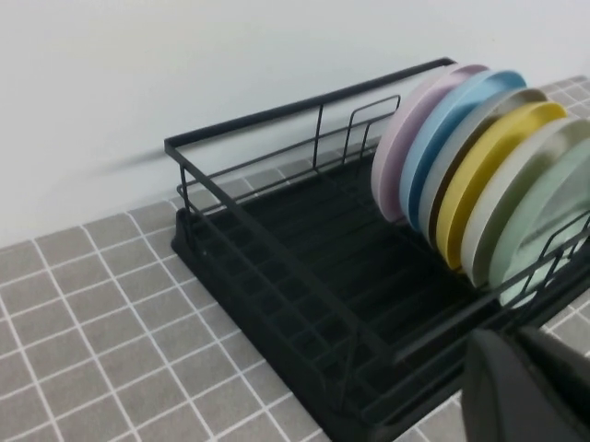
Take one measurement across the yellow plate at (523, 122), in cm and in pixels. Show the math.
True span ~ 15.6 cm
Edge pixels: (437, 246), (539, 102)
Span in the image = sqrt((539 - 437)**2 + (246 - 102)**2) = 176 px
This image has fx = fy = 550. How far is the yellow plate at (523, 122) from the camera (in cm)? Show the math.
Distance = focal length * true span / span in the image = 550 * 15.6 / 176 = 48.8 cm
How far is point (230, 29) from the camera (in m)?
0.536
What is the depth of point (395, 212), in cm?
59.3
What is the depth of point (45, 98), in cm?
48.2
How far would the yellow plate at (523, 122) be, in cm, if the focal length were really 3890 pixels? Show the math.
Distance = focal length * true span / span in the image = 3890 * 15.6 / 176 = 344.8 cm
